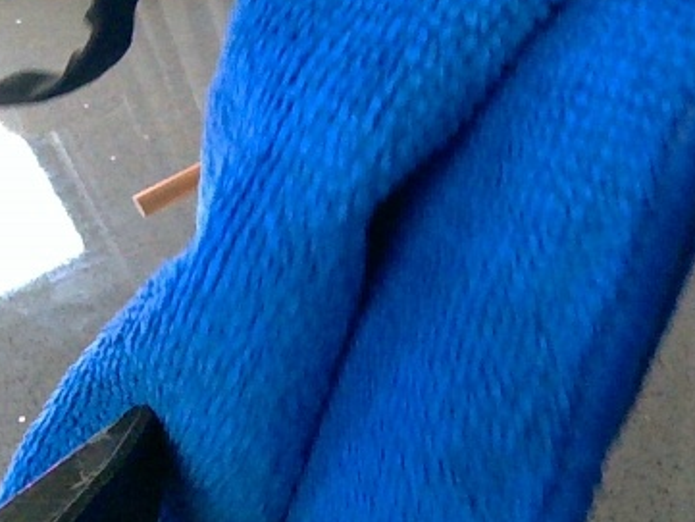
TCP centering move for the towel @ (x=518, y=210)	Right 0.4 centimetres, up 3.6 centimetres
